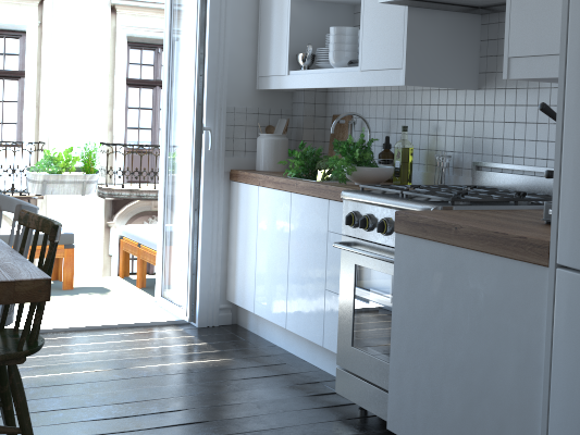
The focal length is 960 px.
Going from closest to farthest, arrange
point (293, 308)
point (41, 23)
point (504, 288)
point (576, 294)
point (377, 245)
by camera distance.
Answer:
point (576, 294) → point (504, 288) → point (377, 245) → point (293, 308) → point (41, 23)

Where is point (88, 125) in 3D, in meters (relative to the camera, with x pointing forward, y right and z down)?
(13.30, -2.74, -1.27)

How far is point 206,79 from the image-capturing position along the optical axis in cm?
525

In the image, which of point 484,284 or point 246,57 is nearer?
point 484,284

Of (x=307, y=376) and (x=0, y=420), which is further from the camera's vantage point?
(x=307, y=376)

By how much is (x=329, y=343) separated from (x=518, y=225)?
1693 millimetres

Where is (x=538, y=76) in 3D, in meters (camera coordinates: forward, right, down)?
(2.98, 0.79, -0.45)

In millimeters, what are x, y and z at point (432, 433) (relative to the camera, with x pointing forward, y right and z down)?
(2998, 445, 670)

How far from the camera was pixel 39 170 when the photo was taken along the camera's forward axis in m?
6.65

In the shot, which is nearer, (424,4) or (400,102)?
(424,4)

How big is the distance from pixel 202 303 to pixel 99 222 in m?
8.45

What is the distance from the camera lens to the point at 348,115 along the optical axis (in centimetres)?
518

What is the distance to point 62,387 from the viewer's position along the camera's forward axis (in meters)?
4.17

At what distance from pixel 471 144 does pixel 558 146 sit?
176 cm

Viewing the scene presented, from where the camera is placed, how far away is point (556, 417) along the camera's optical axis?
2.45 m

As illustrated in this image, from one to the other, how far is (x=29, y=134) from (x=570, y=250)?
1150cm

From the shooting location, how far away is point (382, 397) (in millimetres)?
3624

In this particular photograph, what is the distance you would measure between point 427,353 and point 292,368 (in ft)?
5.37

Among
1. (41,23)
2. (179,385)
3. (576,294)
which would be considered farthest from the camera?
(41,23)

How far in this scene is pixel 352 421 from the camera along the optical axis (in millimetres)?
3787

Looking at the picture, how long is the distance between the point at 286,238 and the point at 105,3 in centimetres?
937

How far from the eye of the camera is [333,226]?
14.1ft

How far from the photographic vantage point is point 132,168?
13.1m
